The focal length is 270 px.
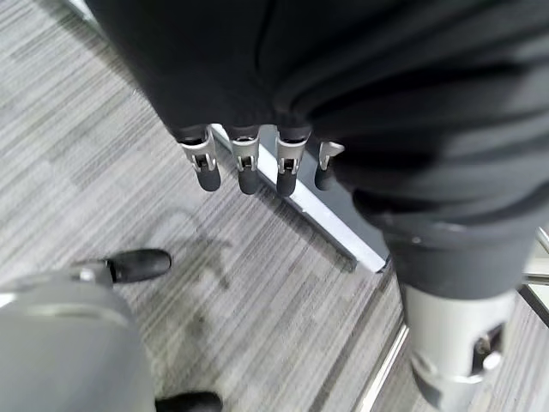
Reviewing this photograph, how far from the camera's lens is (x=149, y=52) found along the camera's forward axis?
0.198ft

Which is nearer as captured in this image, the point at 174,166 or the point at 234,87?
the point at 234,87

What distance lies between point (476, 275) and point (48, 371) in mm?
236

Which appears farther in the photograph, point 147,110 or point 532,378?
point 532,378

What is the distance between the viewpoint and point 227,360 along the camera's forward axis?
570 mm

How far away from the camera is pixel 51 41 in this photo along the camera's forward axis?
502 mm

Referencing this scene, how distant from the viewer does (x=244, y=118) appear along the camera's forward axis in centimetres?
8.7

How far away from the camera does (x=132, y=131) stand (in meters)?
0.539

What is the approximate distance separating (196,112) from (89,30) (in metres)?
0.663

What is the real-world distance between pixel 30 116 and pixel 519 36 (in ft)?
2.238

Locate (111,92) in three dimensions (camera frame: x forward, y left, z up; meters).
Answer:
(0.531, 0.337, 0.258)

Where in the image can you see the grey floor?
[104, 171]

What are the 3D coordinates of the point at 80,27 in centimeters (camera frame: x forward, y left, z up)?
(52.1, 39.5, 38.3)

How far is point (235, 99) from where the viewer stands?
0.250 ft

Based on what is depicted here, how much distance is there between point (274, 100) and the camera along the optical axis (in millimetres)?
72

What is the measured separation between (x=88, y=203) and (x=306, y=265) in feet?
1.552

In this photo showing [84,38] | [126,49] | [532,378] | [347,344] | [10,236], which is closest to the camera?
[126,49]

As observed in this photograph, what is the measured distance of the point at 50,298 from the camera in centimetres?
22.4
